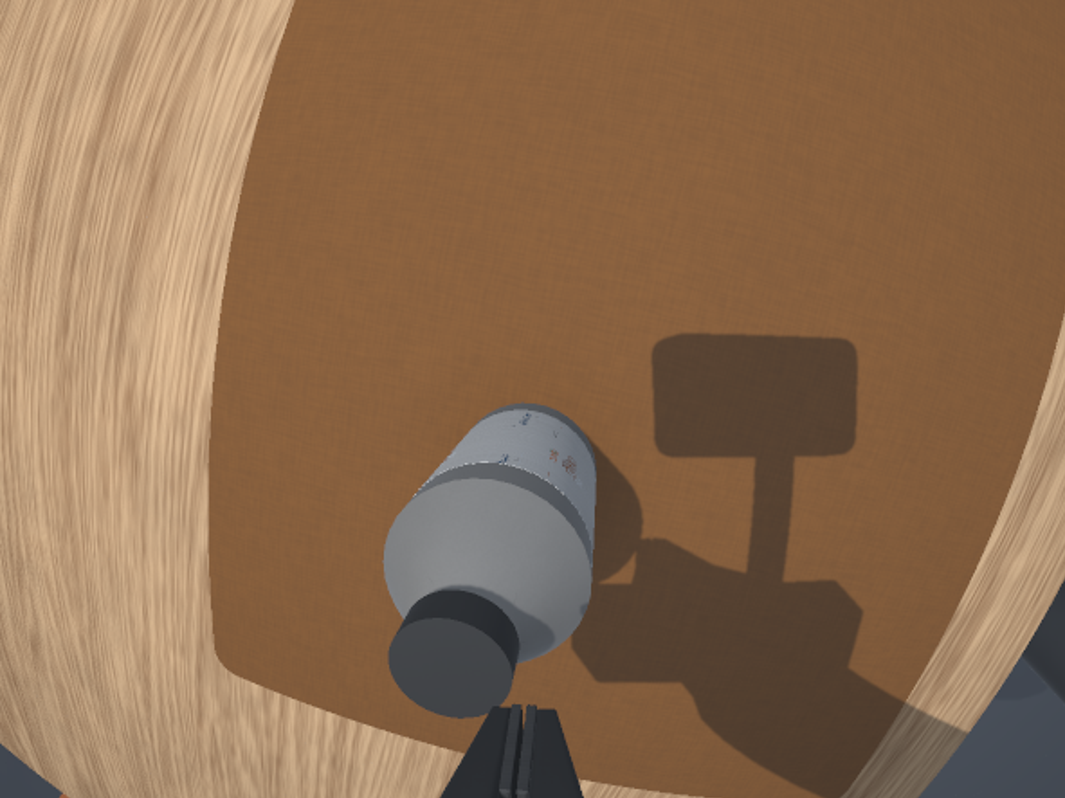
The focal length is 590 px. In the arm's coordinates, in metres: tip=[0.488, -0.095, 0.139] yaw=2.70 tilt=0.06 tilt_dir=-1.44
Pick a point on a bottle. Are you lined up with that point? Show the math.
Bottle: at (492, 559)
Where the gripper would land: (548, 596)
Offset right in the image ≈ -0.014 m
Offset up in the image ≈ 0.012 m
Image right, in the arm's axes = (cos(yaw), sin(yaw)) = (cos(2.70), sin(2.70)) = (-0.904, 0.427)
Image up, in the arm's axes = (-sin(yaw), cos(yaw)) = (-0.427, -0.904)
Move = offset right × image right + offset up × image up = -0.014 × (-0.904, 0.427) + 0.012 × (-0.427, -0.904) = (0.008, -0.017) m
Goal = tip + move = (0.488, -0.095) + (0.008, -0.017) = (0.496, -0.112) m
Distance to move = √(0.008² + (-0.017)²) = 0.019 m
Lined up (within 0.02 m)? 0.019 < 0.02, so yes
